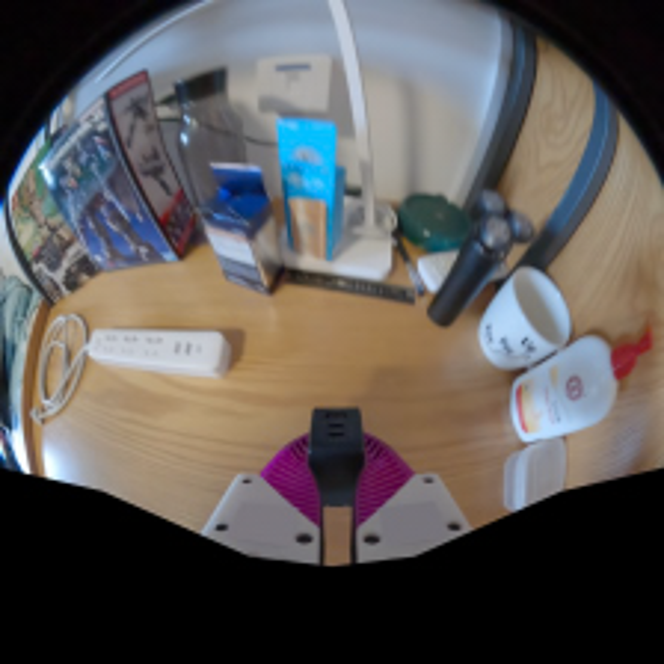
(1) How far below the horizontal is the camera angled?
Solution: 64 degrees
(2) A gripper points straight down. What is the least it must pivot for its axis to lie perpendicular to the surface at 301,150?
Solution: 89 degrees
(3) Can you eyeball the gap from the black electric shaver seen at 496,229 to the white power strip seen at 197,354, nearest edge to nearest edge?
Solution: 21.1 centimetres
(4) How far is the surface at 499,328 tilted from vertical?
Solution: 3 degrees
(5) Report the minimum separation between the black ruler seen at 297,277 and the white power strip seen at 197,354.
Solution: 10.3 centimetres
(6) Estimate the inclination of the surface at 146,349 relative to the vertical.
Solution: 89 degrees
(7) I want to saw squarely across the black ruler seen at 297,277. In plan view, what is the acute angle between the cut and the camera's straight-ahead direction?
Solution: 8 degrees
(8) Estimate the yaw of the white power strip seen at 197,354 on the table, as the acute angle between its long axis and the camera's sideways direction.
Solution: 0 degrees
